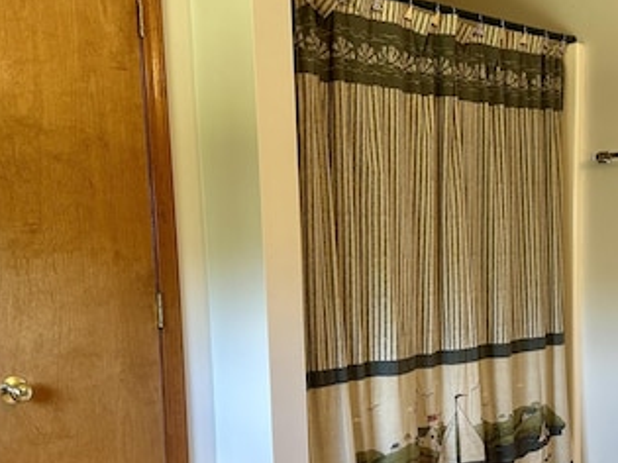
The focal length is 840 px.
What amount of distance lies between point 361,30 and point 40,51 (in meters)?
0.90

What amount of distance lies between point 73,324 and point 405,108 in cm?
118

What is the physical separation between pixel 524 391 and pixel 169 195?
4.94 ft

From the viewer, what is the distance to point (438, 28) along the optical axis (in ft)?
8.97

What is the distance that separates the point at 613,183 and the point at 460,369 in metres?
1.00

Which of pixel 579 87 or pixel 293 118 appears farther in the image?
pixel 579 87

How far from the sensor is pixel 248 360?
2256mm

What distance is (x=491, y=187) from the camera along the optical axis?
9.55 feet

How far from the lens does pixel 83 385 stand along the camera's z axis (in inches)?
85.0

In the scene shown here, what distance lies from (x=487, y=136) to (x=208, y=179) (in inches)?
41.6

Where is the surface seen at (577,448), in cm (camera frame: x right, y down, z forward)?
(108, 87, 326)

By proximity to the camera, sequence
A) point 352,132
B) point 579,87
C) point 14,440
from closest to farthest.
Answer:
1. point 14,440
2. point 352,132
3. point 579,87

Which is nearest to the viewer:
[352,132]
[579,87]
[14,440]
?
[14,440]

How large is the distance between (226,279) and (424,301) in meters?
0.71

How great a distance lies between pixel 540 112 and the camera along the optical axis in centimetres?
312

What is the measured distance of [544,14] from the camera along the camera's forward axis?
134 inches

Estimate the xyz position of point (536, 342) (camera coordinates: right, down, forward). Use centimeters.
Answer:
(84, 41, 302)

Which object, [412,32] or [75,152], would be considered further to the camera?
[412,32]

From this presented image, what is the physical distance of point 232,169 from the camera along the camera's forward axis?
2273 millimetres

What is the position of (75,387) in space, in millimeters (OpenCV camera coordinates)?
(-586, 395, 2146)

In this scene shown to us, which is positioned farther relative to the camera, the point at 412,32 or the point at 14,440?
the point at 412,32

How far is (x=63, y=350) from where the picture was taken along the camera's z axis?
213 cm

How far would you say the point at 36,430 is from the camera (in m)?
2.09
